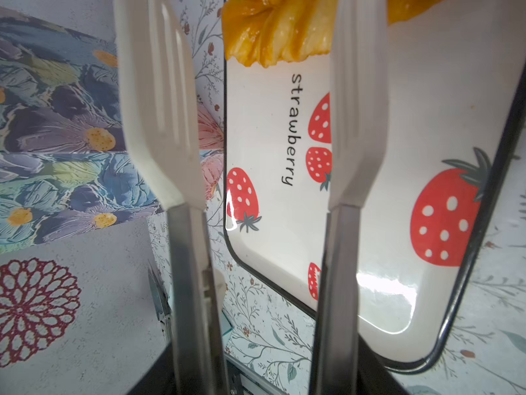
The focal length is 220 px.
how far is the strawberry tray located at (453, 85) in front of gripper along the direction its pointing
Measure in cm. 9.5cm
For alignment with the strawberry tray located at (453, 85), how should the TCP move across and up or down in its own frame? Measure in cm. 12.3cm to the right / 8.1cm up
